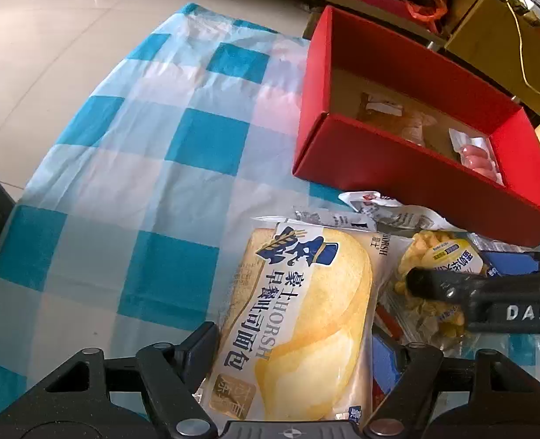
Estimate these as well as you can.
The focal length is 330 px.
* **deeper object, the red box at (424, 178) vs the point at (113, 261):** The red box at (424, 178)
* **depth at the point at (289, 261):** 14.7 cm
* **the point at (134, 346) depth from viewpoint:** 17.1 cm
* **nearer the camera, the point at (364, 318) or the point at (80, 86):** The point at (364, 318)
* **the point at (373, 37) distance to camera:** 29.9 cm
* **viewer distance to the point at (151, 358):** 8.9 cm
